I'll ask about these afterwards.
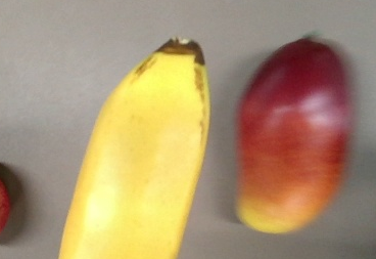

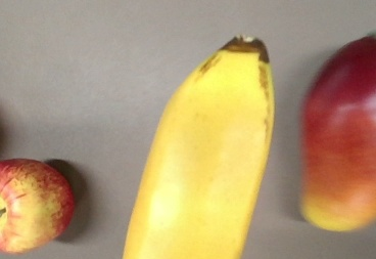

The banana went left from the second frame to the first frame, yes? yes
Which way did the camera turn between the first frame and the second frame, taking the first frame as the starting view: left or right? left
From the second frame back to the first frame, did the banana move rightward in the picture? no
